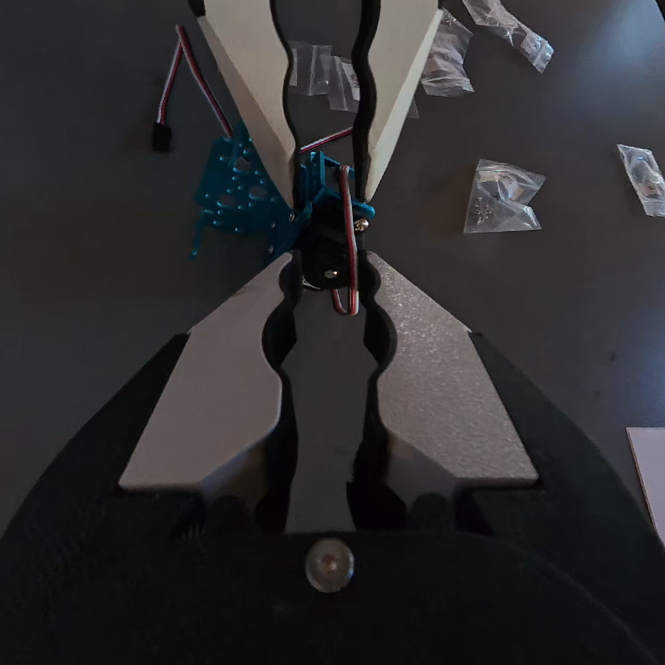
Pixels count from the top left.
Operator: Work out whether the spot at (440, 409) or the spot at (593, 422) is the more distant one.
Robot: The spot at (593, 422)
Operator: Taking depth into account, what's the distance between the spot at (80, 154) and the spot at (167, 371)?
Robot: 153 mm
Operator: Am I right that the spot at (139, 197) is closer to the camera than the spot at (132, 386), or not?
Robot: No
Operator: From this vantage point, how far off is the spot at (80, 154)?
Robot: 177 mm
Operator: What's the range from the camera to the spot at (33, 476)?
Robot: 146 mm
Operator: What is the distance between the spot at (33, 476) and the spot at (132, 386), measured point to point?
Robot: 97 mm
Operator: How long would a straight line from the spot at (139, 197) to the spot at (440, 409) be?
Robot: 170 mm
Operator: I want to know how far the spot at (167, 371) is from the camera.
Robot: 87 mm
